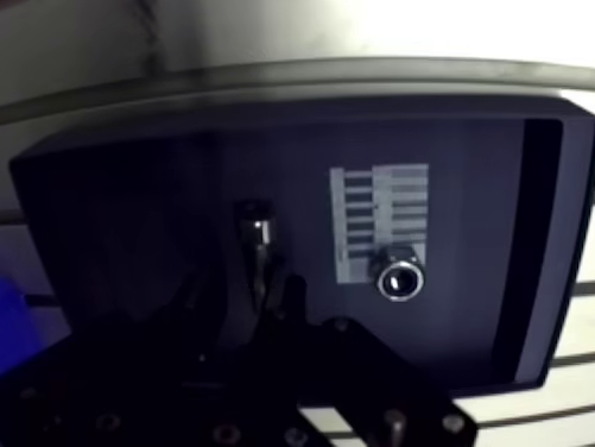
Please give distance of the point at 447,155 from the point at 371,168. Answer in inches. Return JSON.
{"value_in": 1.1}
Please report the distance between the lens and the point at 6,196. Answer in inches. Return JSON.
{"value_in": 7.3}
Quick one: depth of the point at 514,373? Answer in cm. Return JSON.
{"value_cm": 17.7}
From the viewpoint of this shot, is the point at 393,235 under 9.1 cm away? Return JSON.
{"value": false}
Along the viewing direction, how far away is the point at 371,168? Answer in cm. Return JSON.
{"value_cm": 16.1}
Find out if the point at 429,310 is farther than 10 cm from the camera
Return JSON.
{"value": true}
